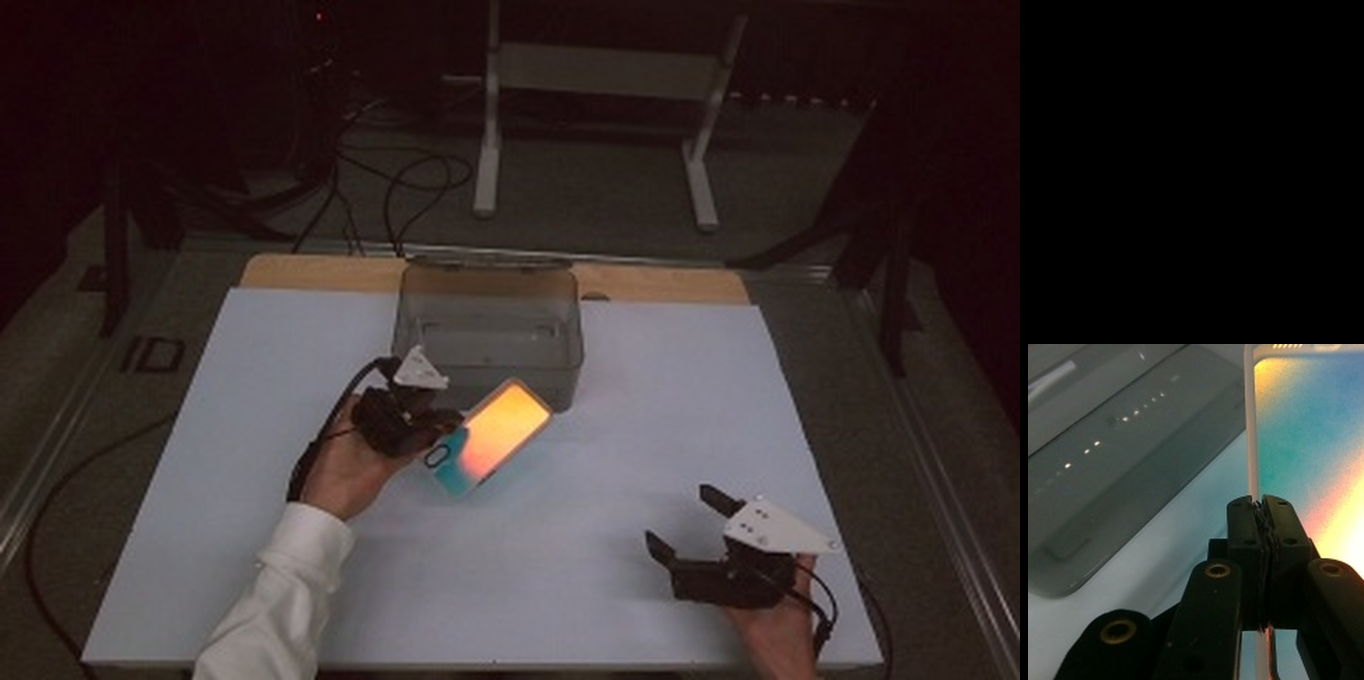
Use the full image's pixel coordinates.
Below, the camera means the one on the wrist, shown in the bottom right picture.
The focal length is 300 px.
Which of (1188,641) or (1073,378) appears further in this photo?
(1073,378)

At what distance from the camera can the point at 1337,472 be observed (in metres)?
0.140

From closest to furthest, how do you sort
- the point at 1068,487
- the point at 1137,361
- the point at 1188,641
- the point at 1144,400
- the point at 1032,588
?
1. the point at 1188,641
2. the point at 1032,588
3. the point at 1068,487
4. the point at 1144,400
5. the point at 1137,361

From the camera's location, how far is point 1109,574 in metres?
0.186

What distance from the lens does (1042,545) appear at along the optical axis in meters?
0.198

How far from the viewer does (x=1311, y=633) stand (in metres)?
0.069

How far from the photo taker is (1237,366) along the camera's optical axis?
0.260m

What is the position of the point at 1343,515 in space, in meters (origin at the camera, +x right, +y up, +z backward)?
(0.067, -0.002, -0.132)

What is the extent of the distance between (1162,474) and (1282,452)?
0.095 meters

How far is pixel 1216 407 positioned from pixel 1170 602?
0.152 metres

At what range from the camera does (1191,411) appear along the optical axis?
9.44 inches

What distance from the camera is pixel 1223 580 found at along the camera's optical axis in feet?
0.227

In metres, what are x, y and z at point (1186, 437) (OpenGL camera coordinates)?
(-0.006, 0.056, -0.229)

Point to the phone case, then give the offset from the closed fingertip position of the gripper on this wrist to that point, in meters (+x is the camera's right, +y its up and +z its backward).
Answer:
(1351, 477), offset (0.053, 0.024, -0.027)

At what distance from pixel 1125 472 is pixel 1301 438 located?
4.88 inches

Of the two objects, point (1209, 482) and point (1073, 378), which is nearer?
point (1209, 482)

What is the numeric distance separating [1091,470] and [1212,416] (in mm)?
98

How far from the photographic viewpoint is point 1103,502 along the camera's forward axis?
0.208 metres
